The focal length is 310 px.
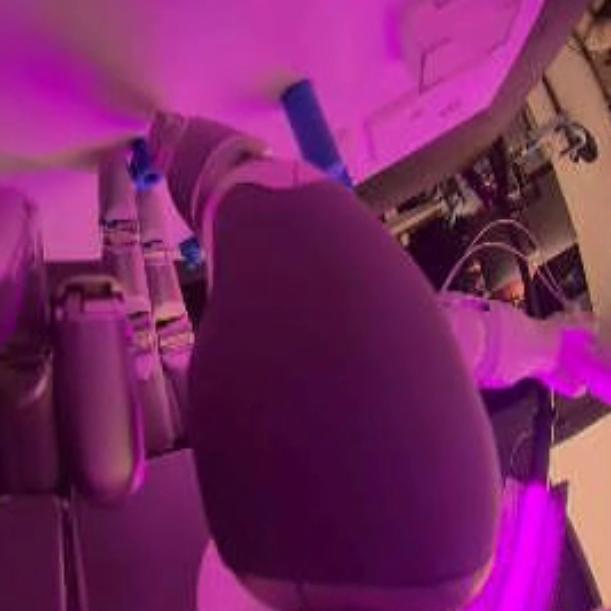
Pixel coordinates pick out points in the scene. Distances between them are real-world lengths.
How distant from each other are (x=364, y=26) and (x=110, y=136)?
123 millimetres

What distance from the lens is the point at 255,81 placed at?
0.121 m

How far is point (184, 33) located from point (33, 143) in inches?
2.65

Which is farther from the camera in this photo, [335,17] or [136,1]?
[335,17]

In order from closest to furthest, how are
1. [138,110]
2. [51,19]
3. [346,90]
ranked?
[51,19] < [138,110] < [346,90]

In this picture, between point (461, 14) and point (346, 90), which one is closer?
point (461, 14)

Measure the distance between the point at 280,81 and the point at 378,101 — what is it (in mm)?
96

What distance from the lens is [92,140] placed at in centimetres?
9.6

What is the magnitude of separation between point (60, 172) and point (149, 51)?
6.4 centimetres

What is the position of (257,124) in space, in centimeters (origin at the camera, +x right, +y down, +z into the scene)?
(-2.3, -7.8, 15.2)

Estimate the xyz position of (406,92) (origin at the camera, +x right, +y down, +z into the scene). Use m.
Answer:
(0.079, -0.120, 0.201)

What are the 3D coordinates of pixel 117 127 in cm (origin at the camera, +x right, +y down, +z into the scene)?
(-7.4, -5.8, 9.9)

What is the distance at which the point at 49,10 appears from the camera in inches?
1.77

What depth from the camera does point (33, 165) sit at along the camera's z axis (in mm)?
85

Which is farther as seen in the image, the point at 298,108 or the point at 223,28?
the point at 298,108

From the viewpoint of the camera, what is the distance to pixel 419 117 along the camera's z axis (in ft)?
0.811

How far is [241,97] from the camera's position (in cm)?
12.6

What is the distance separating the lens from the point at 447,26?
0.123m

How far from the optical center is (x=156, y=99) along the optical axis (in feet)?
0.323

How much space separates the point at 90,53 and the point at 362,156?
9.86 inches

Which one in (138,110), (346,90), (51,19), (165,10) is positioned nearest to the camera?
(51,19)

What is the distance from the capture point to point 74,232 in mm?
149

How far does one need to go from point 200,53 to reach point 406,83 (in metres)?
0.154
